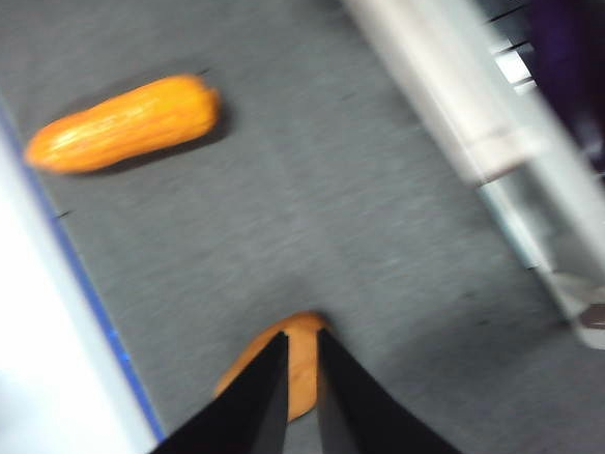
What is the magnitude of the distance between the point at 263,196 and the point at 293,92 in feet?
0.304

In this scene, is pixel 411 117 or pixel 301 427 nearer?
pixel 301 427

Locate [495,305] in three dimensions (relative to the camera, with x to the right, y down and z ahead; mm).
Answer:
(155, 63, 377)

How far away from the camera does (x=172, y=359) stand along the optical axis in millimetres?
336

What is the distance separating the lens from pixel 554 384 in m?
0.371

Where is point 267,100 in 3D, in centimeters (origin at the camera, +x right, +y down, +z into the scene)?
(-2.8, -10.4, 38.5)

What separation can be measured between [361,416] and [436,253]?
317mm

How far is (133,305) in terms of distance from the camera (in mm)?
340

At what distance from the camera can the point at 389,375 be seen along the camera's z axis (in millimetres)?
355

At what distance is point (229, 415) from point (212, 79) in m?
0.344

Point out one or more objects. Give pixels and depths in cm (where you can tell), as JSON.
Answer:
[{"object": "counter", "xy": [303, 216], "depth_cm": 37.0}, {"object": "sweet potato", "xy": [294, 371]}]

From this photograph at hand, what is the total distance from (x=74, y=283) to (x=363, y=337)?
0.217 m

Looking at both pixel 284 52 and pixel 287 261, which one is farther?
pixel 284 52

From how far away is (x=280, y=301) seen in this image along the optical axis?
354mm

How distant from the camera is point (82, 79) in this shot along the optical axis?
36.8cm

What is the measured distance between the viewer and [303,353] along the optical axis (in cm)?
30.1

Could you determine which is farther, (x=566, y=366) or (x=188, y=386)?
(x=566, y=366)

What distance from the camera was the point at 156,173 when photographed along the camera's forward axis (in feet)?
1.182
